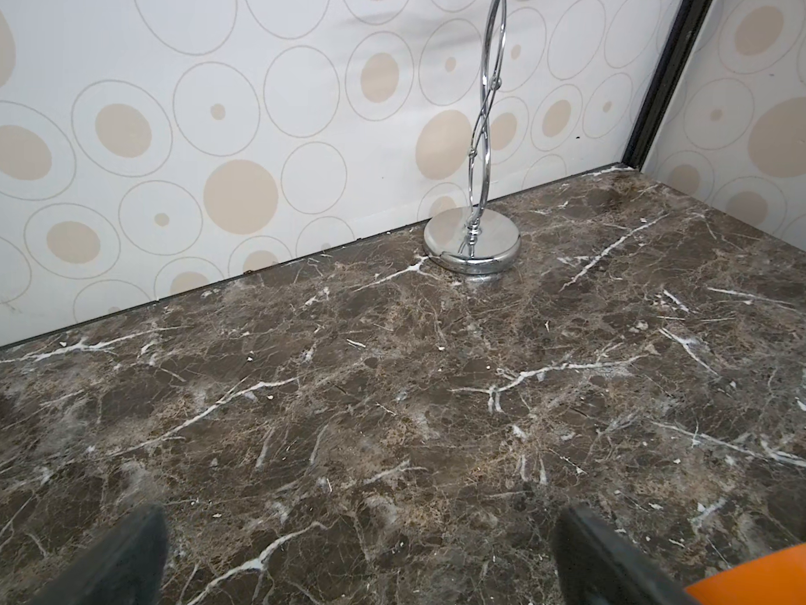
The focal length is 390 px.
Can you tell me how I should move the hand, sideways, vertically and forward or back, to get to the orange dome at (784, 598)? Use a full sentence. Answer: In the end effector's own frame, reaching the orange dome at (784, 598) takes a move of 19 centimeters to the right, 10 centimeters down and 4 centimeters forward.
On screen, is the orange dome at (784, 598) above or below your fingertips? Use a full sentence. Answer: In the photo, the orange dome at (784, 598) is below the fingertips.
